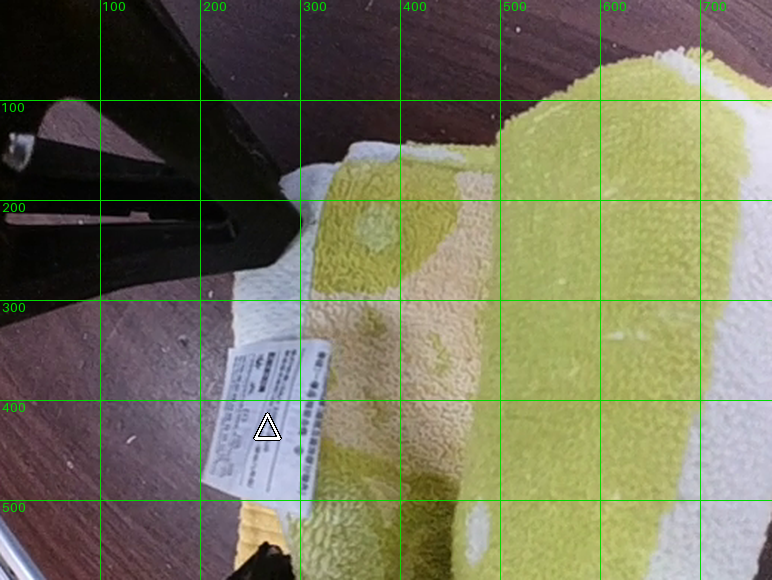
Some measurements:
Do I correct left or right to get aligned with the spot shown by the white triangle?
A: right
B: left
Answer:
B
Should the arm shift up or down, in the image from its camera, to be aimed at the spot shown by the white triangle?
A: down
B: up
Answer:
B
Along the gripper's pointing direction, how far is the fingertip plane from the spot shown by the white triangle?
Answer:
12 millimeters.
